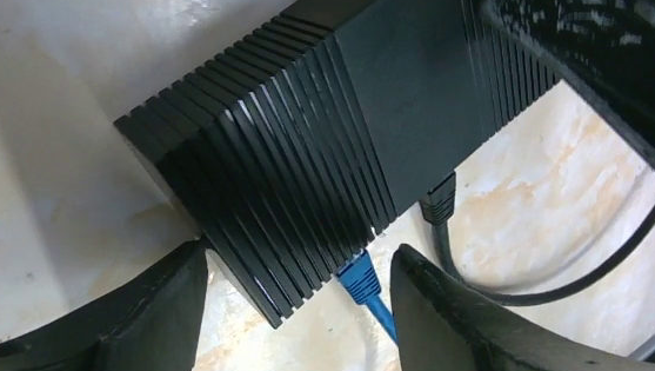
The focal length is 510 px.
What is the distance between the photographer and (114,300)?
95 mm

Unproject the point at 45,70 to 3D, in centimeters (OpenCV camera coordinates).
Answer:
(-6.2, -2.5, 10.7)

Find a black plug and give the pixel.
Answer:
[438, 199]

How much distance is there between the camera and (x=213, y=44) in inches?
5.01

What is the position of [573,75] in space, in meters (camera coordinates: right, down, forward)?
(0.063, -0.028, 0.135)

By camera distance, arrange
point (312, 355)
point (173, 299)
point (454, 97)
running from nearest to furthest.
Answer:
point (173, 299) → point (454, 97) → point (312, 355)

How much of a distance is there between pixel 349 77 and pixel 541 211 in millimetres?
181

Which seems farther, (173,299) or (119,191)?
(119,191)

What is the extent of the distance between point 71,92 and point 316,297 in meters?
0.12

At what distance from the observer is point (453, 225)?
225mm

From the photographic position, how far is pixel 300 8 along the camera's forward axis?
132 mm

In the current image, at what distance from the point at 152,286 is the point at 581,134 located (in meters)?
0.23

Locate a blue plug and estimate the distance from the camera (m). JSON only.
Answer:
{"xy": [360, 278], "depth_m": 0.176}

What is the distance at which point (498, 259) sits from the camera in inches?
10.29

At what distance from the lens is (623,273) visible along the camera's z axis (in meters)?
0.38

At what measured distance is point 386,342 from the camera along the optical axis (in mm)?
231

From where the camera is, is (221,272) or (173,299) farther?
(221,272)

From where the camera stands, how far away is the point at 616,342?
0.45 metres
